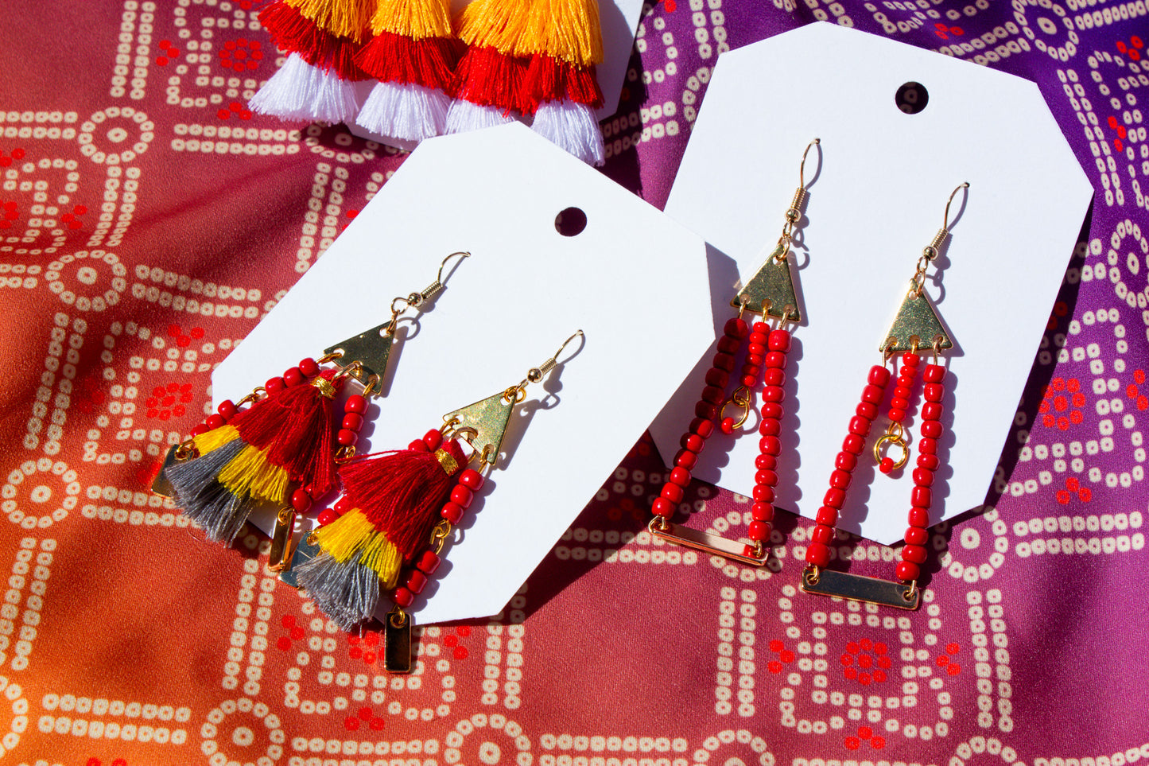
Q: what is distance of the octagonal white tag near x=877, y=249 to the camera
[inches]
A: 8.6
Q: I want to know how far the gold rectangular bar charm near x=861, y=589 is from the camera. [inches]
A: 8.3
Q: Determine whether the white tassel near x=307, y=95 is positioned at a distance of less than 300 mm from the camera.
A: Yes
